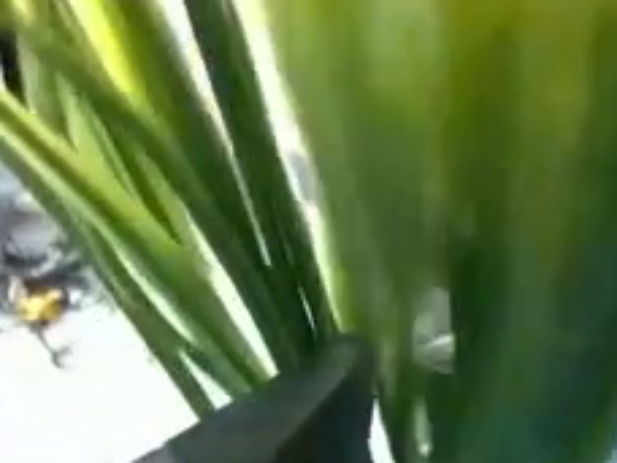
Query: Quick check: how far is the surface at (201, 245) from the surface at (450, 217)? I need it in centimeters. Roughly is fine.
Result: They're about 3 centimeters apart.
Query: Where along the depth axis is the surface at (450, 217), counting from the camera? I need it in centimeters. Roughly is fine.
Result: The depth is 9 centimeters.
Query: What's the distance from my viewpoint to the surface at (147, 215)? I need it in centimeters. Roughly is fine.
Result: About 11 centimeters from the camera.
